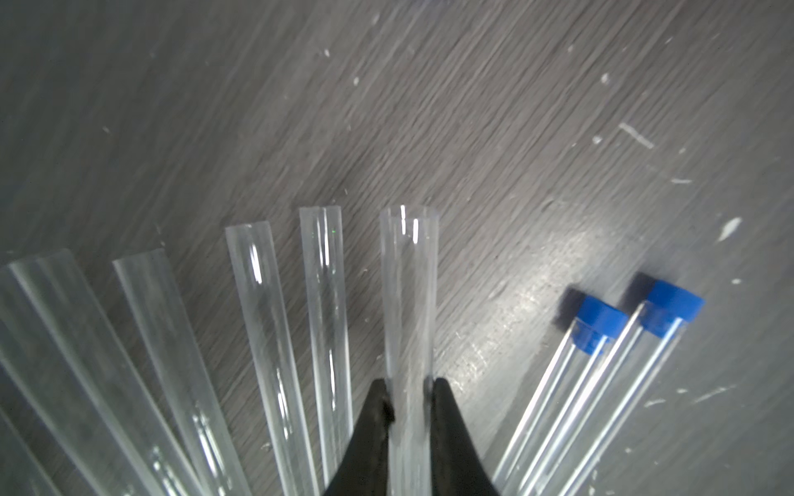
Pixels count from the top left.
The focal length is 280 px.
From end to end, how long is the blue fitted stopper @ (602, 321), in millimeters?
Around 21 millimeters, longest side.
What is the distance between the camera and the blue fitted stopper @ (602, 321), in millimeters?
Estimated at 110 millimeters.
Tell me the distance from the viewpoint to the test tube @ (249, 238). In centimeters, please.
I'd estimate 11.6 centimeters.
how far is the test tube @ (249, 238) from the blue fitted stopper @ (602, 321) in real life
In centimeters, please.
About 14.7 centimeters apart.
